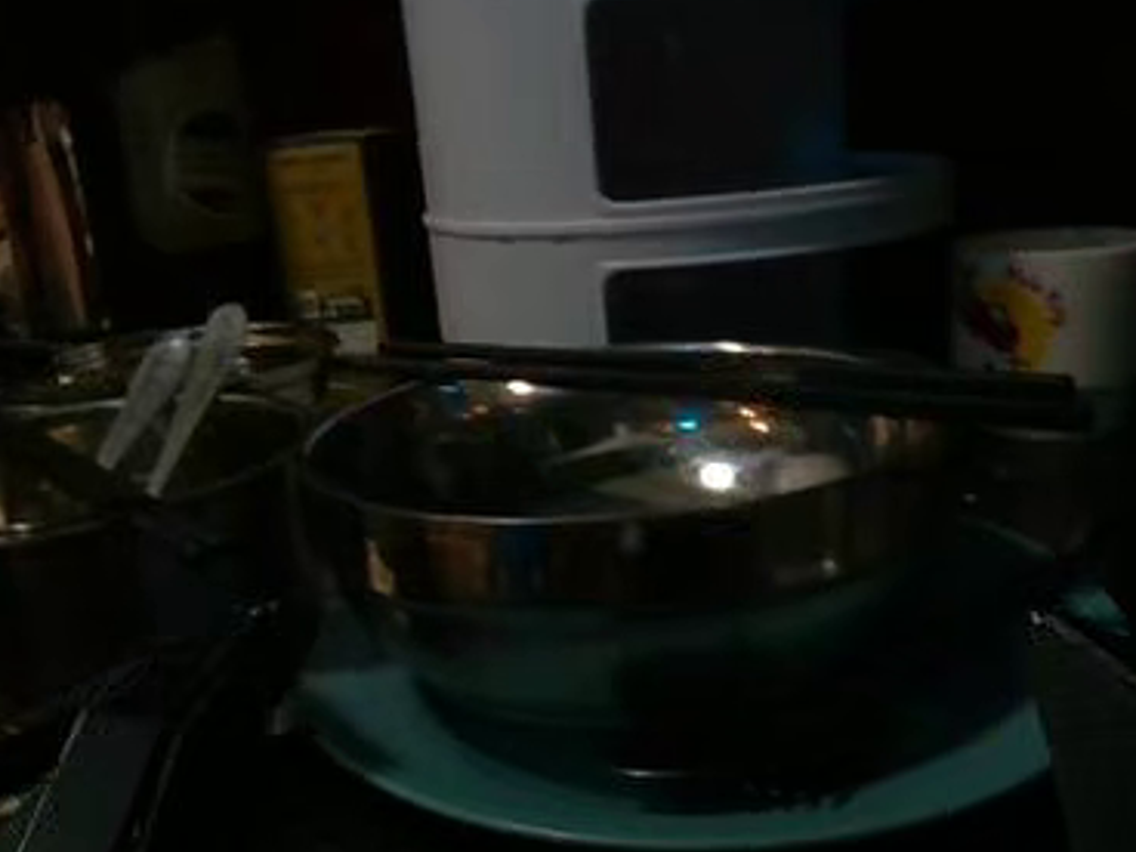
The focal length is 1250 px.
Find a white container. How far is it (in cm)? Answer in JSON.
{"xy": [618, 69], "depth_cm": 48.8}
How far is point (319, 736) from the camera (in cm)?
30.4
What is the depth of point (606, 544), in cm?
26.5
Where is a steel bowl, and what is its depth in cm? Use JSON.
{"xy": [569, 557], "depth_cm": 26.8}
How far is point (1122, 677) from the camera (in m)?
0.09
